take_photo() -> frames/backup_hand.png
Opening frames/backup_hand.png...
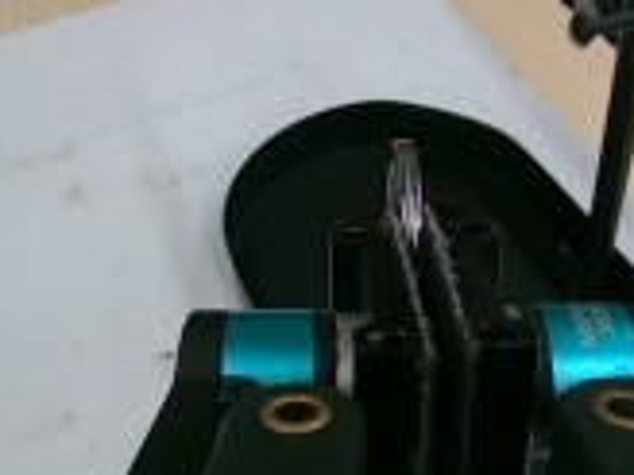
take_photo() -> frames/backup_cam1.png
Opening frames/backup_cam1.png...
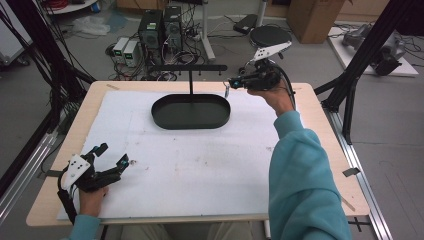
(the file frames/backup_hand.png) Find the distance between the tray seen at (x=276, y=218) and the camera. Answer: Approx. 16.9 inches.
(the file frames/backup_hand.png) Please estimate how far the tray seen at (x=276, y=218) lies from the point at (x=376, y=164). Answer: Approx. 2.5 inches.
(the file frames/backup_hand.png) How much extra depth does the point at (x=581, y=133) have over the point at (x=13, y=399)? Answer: Approx. 3.7 inches.
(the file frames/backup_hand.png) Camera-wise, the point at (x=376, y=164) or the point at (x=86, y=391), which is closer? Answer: The point at (x=86, y=391).
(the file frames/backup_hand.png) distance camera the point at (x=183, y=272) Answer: Approx. 16.2 inches.
